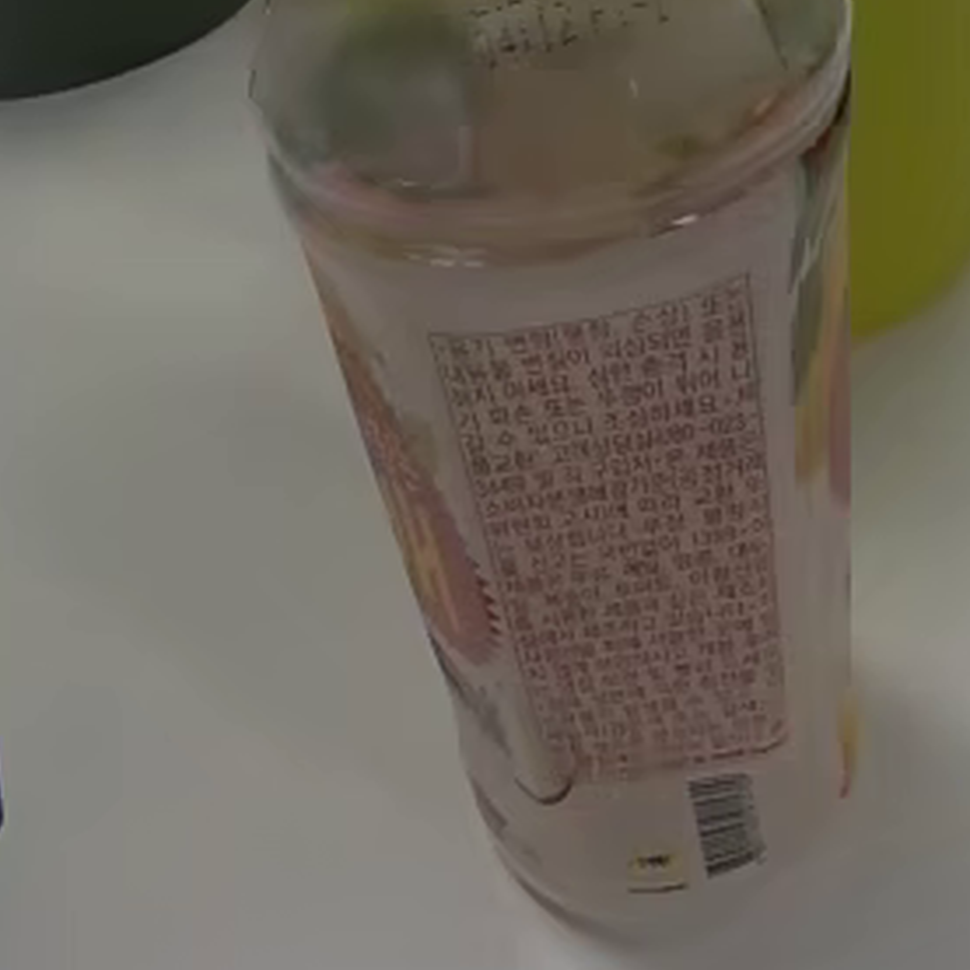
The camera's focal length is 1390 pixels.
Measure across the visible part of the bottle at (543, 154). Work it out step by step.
Physical span ≈ 6.0 cm
Opposite edges: (300, 233), (850, 56)
Span in the image = √((850 − 300)² + (233 − 56)²) = 578 px
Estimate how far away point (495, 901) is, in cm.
23.1
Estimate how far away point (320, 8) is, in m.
0.132
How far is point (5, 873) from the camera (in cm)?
24.7
